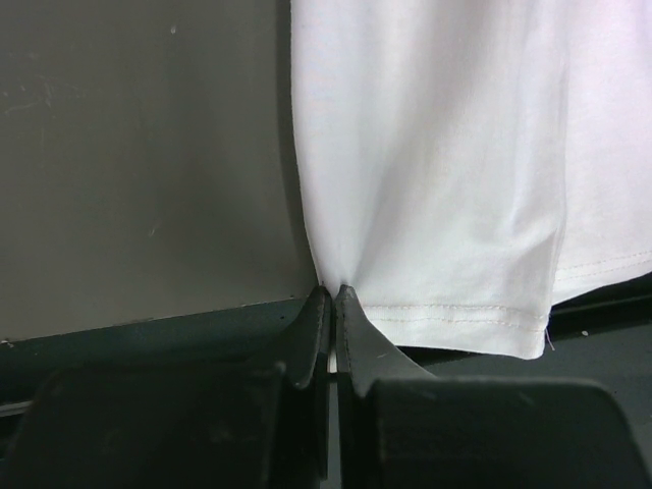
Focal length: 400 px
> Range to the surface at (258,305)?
14.8 cm
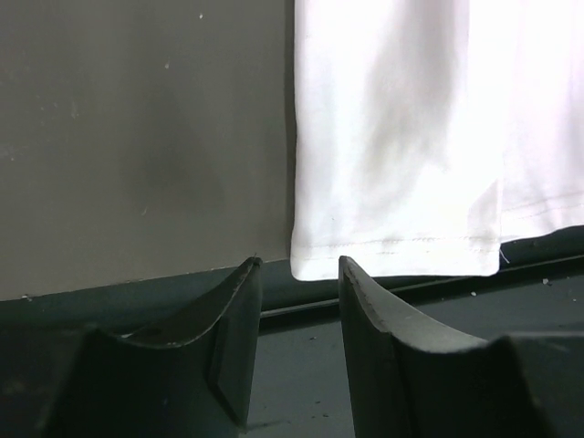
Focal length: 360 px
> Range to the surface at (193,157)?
15.3 cm
